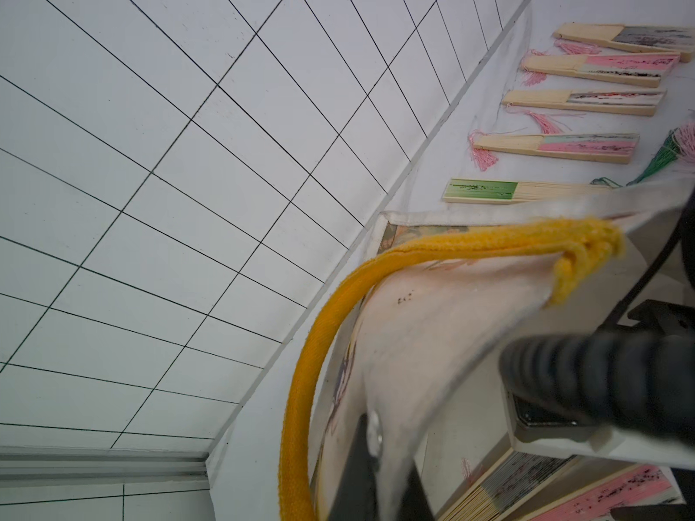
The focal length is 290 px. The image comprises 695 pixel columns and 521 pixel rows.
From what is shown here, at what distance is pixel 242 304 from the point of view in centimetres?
50.6

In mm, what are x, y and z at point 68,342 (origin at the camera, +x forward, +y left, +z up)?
(405, 347, -97)

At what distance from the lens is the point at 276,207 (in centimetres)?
47.6

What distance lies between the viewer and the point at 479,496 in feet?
0.834

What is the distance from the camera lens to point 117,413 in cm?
46.9

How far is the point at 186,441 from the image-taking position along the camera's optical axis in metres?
0.545

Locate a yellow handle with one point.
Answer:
[306,384]

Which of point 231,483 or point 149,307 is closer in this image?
point 149,307

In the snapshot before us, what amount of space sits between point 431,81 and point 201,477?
788 mm

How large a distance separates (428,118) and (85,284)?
1.894 ft

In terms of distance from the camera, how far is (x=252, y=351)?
0.547m

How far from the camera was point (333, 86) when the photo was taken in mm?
453

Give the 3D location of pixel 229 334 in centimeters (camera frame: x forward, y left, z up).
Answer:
(51.3, 19.5, -11.6)

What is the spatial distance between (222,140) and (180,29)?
0.111 m

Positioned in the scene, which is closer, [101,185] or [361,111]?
[101,185]

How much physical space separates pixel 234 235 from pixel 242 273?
2.43 inches

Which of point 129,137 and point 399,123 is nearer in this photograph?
point 129,137

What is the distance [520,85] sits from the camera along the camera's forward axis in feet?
1.453
